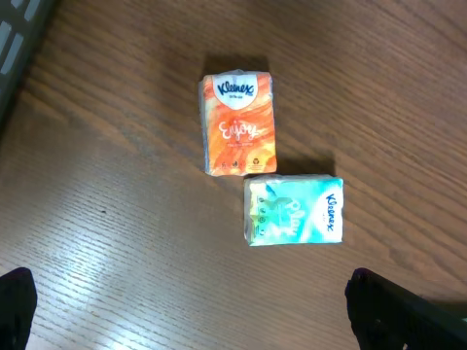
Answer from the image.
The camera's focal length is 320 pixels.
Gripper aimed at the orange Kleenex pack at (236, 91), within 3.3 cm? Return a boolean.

false

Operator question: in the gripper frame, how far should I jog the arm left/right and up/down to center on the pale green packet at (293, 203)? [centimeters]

The sideways and vertical offset from the gripper's axis to the pale green packet at (293, 203) is 7.9 cm right and 5.1 cm down.

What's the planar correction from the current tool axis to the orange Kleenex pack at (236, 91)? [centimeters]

The gripper should go 3.6 cm right and 2.6 cm up.

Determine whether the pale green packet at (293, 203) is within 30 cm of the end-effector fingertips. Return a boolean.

true

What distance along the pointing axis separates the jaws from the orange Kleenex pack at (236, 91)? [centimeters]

Around 16.2 cm forward.

